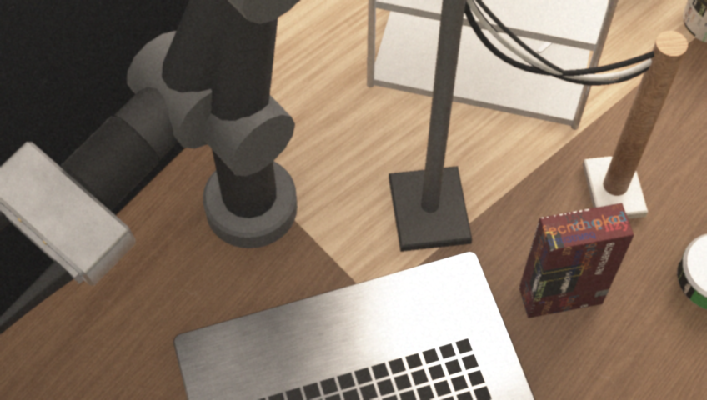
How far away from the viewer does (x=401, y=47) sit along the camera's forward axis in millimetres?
1440

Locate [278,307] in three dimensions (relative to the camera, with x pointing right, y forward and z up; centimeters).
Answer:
(-8.2, 127.1, -11.8)

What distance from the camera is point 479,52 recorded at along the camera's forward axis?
4.712 ft

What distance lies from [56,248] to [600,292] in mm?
574

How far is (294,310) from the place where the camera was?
4.163 feet

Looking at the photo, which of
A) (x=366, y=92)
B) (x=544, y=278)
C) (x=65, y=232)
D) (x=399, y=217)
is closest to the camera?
(x=65, y=232)

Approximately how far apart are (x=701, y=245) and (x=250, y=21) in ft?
1.912

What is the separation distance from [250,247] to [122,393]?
215mm

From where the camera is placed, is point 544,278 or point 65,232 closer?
point 65,232

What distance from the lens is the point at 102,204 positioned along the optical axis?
1.101 metres

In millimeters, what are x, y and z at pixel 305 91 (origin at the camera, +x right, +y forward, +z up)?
(-59, 1424, 134)

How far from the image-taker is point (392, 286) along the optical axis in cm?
128.3

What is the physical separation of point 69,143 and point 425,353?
756 millimetres

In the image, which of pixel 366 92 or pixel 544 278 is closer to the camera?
pixel 544 278

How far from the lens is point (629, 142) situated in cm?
123.7

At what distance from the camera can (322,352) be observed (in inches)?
49.00

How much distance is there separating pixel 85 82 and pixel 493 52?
80.4cm

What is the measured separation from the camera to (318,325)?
1.260 metres

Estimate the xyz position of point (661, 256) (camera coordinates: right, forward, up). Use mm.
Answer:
(350, 1314, -64)

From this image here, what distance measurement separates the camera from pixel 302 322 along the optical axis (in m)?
1.262

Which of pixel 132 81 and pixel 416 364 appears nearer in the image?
pixel 132 81

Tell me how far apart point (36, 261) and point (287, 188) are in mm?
709

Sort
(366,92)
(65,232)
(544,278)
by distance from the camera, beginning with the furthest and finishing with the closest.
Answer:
(366,92) > (544,278) > (65,232)
